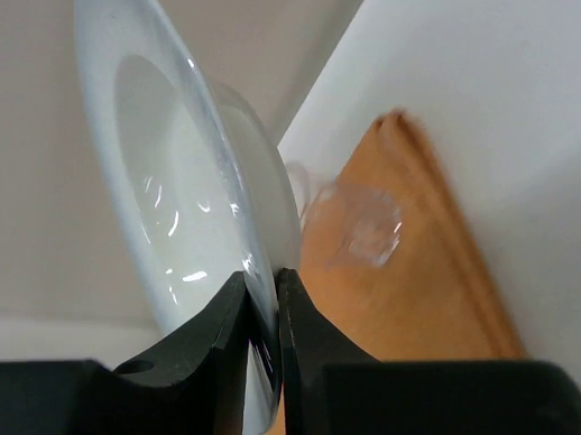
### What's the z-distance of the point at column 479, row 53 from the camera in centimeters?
That's 32.0 cm.

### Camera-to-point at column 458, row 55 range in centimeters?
Approximately 33.9 cm.

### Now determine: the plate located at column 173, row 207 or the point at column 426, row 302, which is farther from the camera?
The point at column 426, row 302 is deeper.

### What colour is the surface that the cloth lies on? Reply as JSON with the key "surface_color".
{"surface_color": "white"}

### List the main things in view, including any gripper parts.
White dish, orange cloth, clear object, black gripper fingers

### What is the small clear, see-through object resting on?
It is resting on the folded orange cloth.

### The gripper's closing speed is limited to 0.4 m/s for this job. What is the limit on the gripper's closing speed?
The gripper's closing speed is limited to 0.4 m/s.

